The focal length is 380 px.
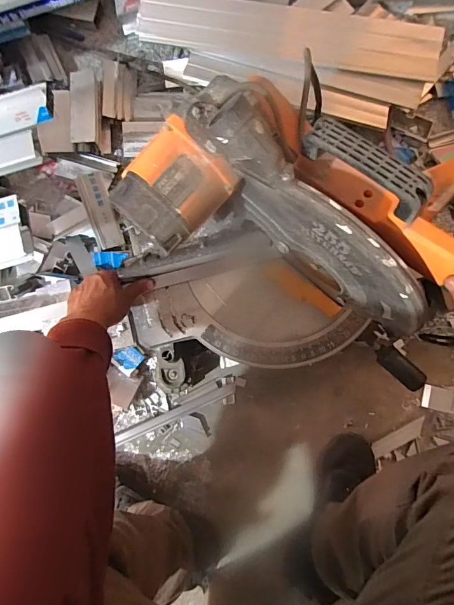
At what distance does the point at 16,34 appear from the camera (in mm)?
736

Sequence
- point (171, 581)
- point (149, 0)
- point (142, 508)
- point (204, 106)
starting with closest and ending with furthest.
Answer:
1. point (204, 106)
2. point (171, 581)
3. point (142, 508)
4. point (149, 0)

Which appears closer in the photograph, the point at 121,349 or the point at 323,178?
the point at 323,178

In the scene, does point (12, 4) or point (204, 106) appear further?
point (12, 4)

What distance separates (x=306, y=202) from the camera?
1.198 ft

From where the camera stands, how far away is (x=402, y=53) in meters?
0.682

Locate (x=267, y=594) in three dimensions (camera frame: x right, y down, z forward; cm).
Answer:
(7.1, 51.7, 66.7)

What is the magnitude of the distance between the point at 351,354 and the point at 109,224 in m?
0.513

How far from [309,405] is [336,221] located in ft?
1.486

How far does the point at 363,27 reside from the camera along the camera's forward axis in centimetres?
68.5

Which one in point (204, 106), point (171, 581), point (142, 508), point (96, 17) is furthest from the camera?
point (96, 17)

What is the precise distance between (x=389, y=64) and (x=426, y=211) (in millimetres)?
466

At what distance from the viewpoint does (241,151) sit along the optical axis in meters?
0.347

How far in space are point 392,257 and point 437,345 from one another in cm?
46.0

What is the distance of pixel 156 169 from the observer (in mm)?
396

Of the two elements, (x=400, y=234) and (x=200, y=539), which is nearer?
(x=400, y=234)

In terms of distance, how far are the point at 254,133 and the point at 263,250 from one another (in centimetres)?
27.6

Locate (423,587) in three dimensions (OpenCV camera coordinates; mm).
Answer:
(188, 273, 360)

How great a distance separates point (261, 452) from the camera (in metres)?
0.720

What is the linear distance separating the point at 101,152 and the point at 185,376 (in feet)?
1.529

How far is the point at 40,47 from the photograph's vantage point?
2.445 ft

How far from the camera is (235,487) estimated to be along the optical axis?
0.720 metres

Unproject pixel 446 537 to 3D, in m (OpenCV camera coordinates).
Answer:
(0.206, 0.221, 0.354)
